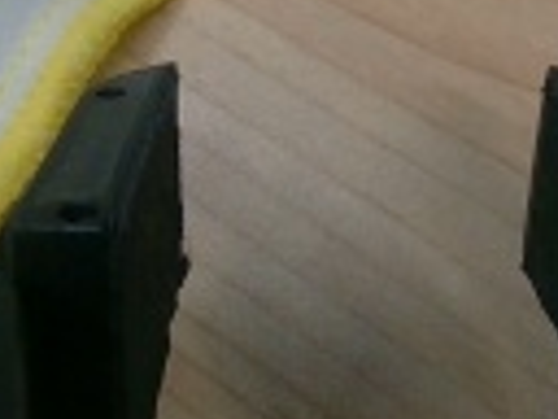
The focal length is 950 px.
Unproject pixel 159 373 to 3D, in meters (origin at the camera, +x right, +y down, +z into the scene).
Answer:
(-0.011, 0.015, 0.089)

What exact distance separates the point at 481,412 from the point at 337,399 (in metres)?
0.017

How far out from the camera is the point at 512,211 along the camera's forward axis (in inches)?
5.01

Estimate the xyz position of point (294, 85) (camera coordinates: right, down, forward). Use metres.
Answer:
(0.002, -0.018, 0.135)

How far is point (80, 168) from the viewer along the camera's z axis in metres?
0.080

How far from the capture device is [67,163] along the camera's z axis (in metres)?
0.081

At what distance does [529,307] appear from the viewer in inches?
4.80

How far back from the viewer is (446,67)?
0.137 m

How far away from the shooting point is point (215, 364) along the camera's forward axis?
0.118 m

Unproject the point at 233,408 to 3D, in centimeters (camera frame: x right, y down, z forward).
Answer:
(-0.5, 2.3, 11.6)

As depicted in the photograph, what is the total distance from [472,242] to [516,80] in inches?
1.04

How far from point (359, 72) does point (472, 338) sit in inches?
1.61

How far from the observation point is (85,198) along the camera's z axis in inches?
2.95

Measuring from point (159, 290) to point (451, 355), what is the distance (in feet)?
0.149

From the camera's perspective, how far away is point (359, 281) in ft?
0.403

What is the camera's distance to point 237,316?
12.0 centimetres
